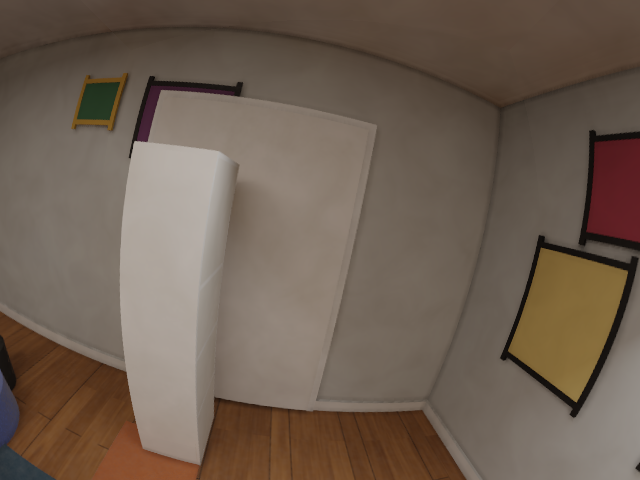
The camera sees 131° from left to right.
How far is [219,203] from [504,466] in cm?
212.3

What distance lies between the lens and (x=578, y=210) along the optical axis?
102.8 centimetres

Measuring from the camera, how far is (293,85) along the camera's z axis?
1553mm

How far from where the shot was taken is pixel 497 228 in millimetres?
1706

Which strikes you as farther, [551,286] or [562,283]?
[551,286]

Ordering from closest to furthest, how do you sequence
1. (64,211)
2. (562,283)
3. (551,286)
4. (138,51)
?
(562,283)
(551,286)
(138,51)
(64,211)

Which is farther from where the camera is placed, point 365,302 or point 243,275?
point 365,302

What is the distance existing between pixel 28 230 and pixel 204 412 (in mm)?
2078

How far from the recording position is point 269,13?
4.093ft

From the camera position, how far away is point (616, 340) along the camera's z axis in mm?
674

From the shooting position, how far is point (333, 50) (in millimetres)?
1539

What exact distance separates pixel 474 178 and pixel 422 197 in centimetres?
46.7

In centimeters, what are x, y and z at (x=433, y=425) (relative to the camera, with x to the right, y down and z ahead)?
(92.2, 150.8, 180.5)

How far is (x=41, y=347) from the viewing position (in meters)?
1.408

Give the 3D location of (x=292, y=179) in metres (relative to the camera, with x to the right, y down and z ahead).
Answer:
(-0.159, -0.349, 1.589)

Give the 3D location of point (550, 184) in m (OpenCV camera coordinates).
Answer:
(1.363, -0.328, 1.244)

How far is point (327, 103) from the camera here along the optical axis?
62.82 inches

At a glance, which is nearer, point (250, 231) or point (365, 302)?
point (250, 231)

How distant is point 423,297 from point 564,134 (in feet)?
4.766

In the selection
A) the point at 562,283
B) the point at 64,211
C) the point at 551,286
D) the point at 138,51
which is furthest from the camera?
the point at 64,211

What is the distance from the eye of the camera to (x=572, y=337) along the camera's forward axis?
92.3cm

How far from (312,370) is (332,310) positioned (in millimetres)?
472

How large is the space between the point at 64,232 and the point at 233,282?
4.721 feet
